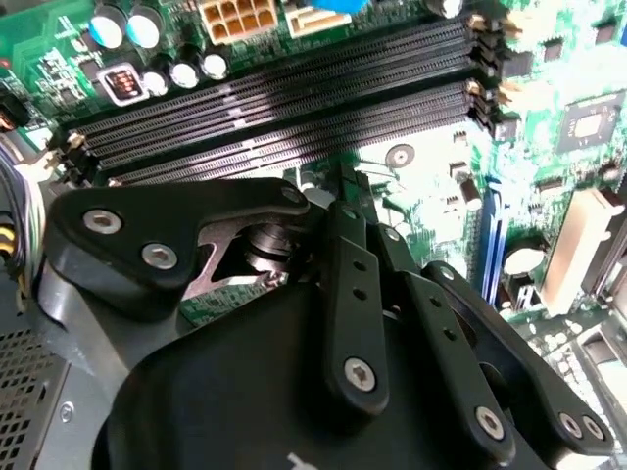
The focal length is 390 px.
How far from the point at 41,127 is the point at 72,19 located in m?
0.04

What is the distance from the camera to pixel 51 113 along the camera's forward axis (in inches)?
4.84

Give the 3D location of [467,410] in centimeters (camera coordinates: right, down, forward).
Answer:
(2.8, 3.2, 6.9)

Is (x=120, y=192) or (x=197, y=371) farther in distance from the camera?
(x=120, y=192)

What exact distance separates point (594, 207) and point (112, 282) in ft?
0.61

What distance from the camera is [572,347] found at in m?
0.25

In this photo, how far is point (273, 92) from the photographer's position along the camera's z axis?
12.1 centimetres

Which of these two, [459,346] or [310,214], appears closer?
[459,346]

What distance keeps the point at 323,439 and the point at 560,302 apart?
0.673ft

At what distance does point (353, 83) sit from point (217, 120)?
1.78 inches

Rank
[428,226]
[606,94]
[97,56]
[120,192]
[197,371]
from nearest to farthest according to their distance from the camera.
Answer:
1. [197,371]
2. [120,192]
3. [97,56]
4. [606,94]
5. [428,226]

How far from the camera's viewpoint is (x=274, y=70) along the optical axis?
116 millimetres

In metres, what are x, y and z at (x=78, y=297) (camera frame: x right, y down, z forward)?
(-0.043, 0.012, 0.071)

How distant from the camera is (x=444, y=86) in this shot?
12.4 cm

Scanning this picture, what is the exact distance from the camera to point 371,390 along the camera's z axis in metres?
0.07

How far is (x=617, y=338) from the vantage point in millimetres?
259

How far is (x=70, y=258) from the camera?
69mm

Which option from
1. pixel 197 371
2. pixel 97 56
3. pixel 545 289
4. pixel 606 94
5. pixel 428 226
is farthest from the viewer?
pixel 545 289

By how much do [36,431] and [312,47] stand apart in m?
0.15

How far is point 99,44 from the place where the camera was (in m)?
0.11

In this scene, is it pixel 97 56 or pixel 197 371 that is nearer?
pixel 197 371

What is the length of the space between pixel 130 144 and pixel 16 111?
0.108 ft

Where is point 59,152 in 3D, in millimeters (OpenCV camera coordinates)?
(-78, -25, 118)
